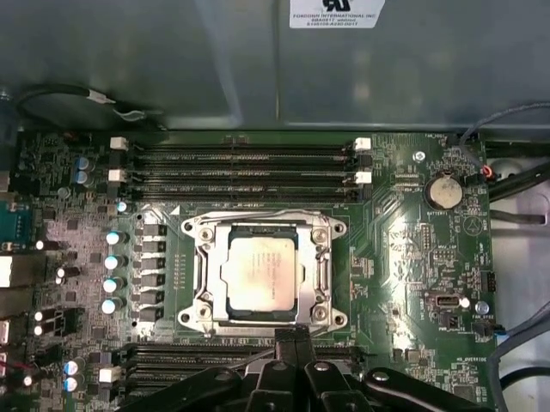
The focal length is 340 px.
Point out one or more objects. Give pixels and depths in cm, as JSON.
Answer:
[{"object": "cpu", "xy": [263, 273], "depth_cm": 20.3}]

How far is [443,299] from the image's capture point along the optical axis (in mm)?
196

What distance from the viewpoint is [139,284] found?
210 mm

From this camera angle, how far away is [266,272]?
203mm

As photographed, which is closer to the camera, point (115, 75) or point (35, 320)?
point (115, 75)

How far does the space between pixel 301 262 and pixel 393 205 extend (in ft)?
0.226

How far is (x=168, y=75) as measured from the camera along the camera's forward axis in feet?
0.521

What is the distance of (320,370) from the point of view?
0.112m

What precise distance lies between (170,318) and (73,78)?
142mm

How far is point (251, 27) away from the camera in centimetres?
12.2

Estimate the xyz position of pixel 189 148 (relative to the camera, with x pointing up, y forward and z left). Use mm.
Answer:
(39, 218, 54)

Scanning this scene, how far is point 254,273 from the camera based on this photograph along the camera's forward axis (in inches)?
8.00

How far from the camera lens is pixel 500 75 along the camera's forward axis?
0.153 metres

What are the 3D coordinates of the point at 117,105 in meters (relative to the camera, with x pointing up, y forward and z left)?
(0.059, 0.191, 0.088)

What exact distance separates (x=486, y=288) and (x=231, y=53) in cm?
19.6

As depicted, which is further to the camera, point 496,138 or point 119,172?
point 496,138

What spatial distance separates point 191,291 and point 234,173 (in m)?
0.078
